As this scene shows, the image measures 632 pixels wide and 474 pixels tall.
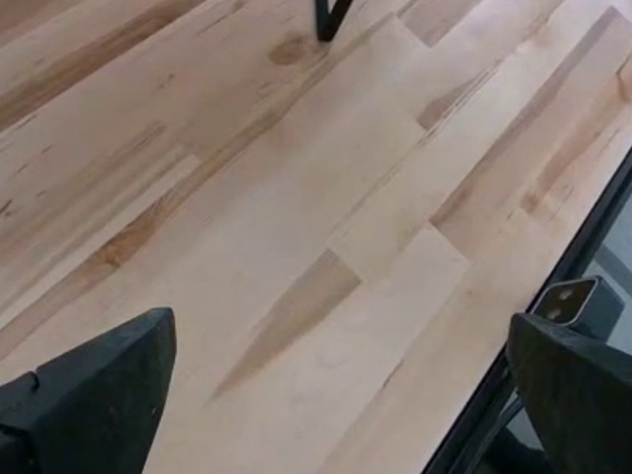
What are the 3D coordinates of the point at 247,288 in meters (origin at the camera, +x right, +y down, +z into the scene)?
(-0.041, 0.031, 0.304)

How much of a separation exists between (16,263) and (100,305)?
0.05 metres

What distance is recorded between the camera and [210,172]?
319 mm

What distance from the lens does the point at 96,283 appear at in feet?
0.91

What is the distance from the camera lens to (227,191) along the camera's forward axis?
12.54 inches

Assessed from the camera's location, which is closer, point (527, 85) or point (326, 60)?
point (326, 60)

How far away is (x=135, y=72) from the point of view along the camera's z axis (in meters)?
0.32

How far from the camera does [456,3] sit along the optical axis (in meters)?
0.44

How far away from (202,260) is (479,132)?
9.46 inches

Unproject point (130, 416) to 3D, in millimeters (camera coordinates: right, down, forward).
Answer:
(-31, 30, 83)

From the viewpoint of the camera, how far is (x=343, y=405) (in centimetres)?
30.0

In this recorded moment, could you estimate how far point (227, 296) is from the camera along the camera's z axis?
29.8cm

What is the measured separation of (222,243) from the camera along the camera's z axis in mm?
307

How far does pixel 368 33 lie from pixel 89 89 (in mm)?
210

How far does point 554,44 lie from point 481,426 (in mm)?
343

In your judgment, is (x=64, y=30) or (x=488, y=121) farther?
(x=488, y=121)

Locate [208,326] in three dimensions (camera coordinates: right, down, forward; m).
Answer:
(-0.062, 0.051, 0.289)

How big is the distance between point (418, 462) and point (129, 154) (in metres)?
0.26

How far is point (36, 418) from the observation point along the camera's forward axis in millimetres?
60

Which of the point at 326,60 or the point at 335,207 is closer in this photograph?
the point at 335,207

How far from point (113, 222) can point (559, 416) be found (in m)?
0.26

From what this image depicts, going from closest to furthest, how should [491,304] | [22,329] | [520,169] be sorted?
1. [22,329]
2. [491,304]
3. [520,169]

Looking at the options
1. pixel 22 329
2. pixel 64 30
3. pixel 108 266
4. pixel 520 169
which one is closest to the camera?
pixel 22 329
